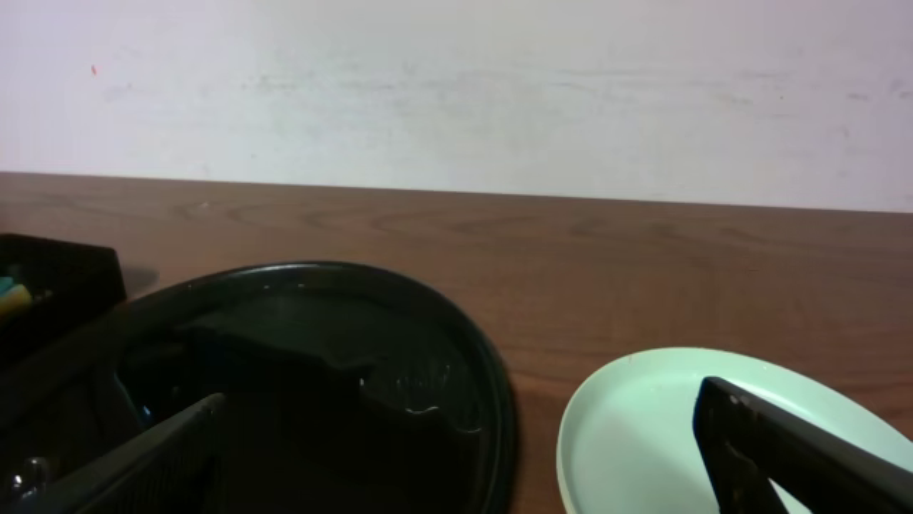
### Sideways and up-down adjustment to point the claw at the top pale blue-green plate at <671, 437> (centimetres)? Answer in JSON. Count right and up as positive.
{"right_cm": 13.3, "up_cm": -14.8}

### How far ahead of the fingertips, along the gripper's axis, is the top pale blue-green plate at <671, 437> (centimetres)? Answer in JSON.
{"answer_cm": 14.0}

